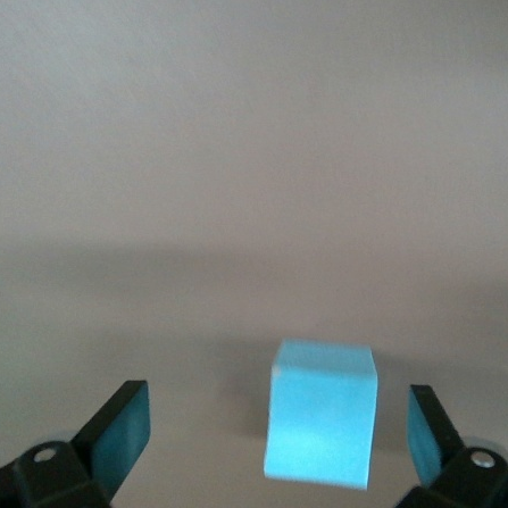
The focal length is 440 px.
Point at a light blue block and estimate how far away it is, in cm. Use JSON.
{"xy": [322, 411], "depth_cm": 23.3}
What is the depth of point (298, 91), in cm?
26.4
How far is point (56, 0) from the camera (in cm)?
26.6
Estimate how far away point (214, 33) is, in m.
0.26
